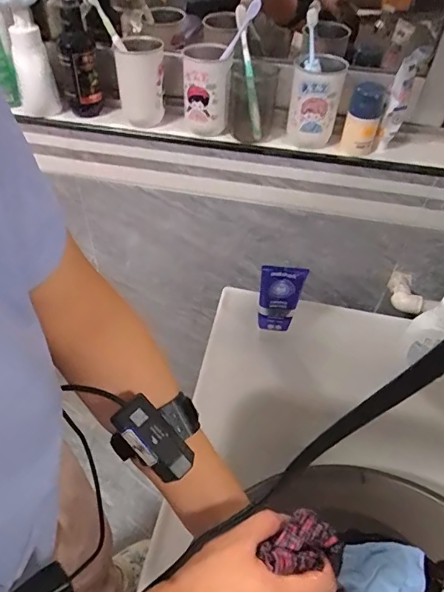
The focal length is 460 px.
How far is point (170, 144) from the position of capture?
767mm

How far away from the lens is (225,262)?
3.062 ft

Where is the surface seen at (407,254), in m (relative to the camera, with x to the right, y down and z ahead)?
(0.340, -0.075, 0.857)

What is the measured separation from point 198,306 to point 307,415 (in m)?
0.45

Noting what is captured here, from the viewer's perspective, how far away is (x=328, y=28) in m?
0.84

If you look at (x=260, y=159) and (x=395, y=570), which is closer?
(x=395, y=570)

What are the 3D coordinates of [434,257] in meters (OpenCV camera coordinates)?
(0.384, -0.068, 0.849)

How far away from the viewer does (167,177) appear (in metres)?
0.82

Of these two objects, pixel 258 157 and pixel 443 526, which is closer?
pixel 443 526

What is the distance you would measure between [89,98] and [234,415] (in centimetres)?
57.1

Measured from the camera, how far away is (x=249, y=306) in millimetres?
714

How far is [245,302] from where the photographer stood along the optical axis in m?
0.72

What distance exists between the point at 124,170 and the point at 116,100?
0.372ft

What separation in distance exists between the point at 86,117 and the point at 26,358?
0.61 m

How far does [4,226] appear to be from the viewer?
260 millimetres

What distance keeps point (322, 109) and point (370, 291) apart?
1.199 ft

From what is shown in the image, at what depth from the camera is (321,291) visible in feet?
3.06

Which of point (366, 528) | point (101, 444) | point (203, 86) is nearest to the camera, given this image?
point (366, 528)

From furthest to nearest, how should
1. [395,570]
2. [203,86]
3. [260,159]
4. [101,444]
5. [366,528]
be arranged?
1. [101,444]
2. [260,159]
3. [203,86]
4. [366,528]
5. [395,570]

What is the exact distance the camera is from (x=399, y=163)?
0.76m

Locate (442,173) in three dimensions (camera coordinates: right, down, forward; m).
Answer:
(0.347, -0.193, 0.748)

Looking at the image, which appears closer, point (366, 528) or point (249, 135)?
point (366, 528)

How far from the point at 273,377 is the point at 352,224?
32.3 cm
